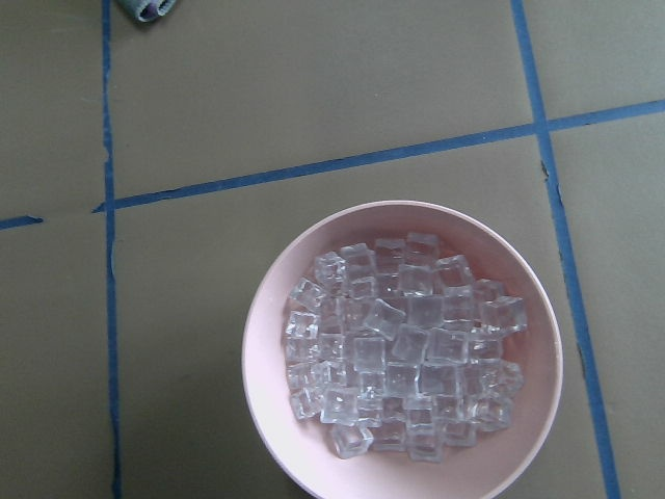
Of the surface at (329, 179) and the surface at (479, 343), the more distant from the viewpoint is the surface at (329, 179).
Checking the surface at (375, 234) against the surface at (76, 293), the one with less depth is the surface at (375, 234).
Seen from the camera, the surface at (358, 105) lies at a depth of 17.4 in.
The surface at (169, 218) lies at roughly 18.0 in from the camera.
